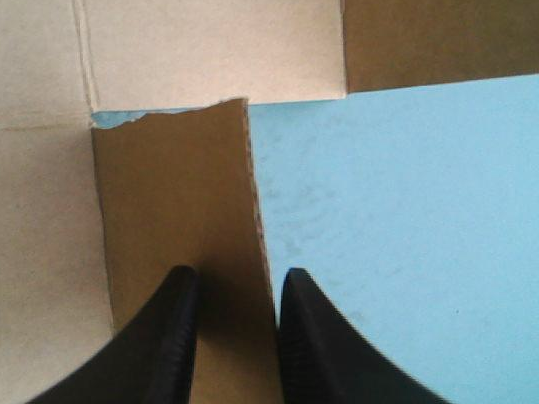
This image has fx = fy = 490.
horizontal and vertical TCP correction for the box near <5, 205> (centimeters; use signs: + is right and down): -7.2, -1.0
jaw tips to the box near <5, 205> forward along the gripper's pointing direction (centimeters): 3.7
